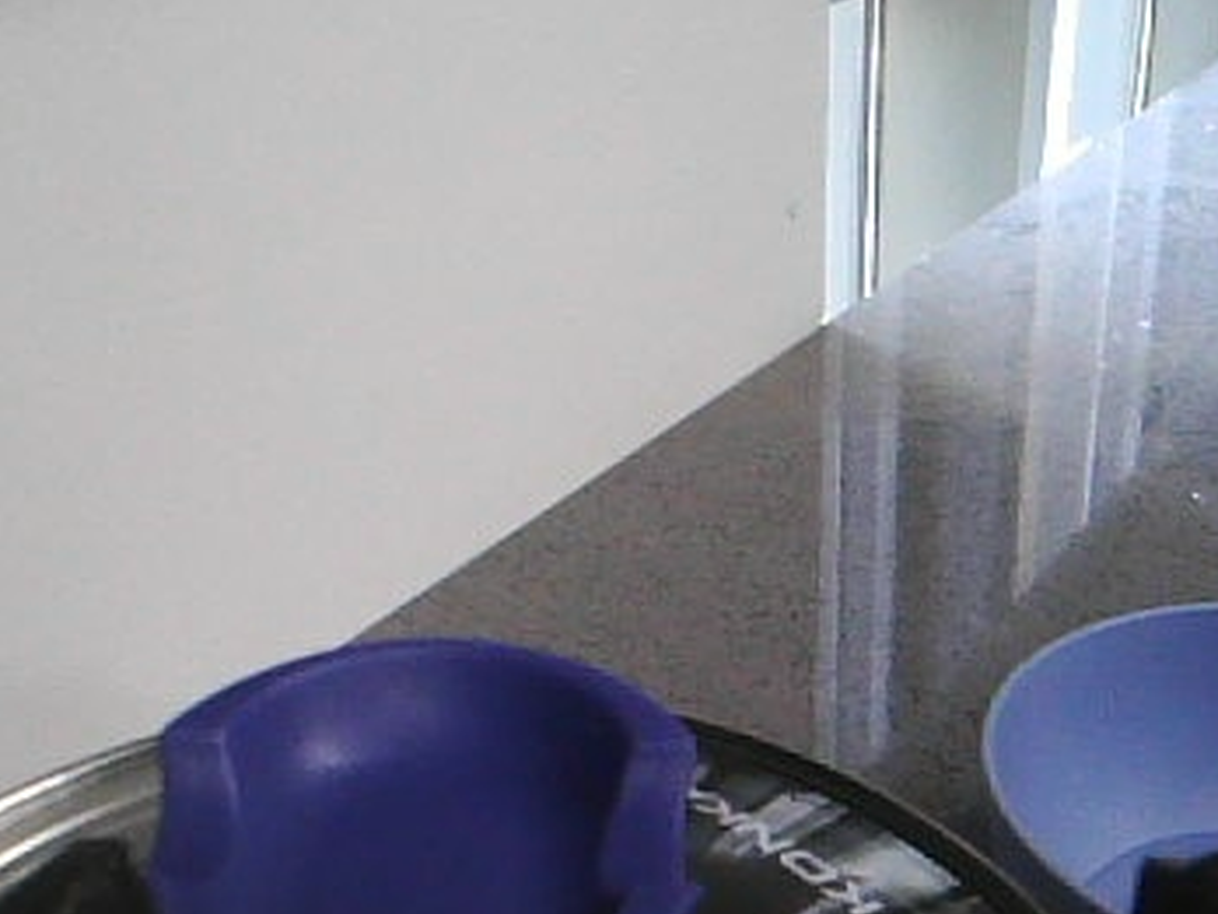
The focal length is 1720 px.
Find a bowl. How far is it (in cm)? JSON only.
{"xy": [418, 849], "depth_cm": 18.1}
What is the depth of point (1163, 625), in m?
0.44
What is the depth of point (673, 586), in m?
0.59
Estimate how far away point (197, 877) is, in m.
0.17
